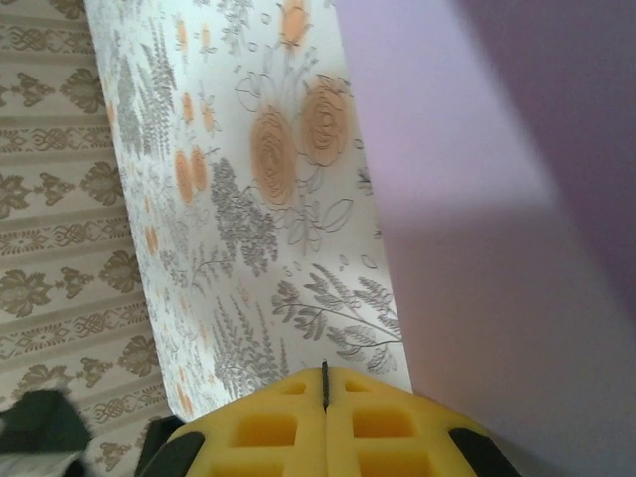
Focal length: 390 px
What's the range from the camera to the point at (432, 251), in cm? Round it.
About 8 cm.

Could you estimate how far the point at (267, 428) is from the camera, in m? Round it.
About 0.07 m.

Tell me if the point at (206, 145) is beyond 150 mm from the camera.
Yes.

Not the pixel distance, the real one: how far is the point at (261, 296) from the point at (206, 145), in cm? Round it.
About 10 cm.

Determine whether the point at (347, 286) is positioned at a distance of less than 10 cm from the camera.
No.

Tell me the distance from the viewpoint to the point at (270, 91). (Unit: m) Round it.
About 0.16 m.

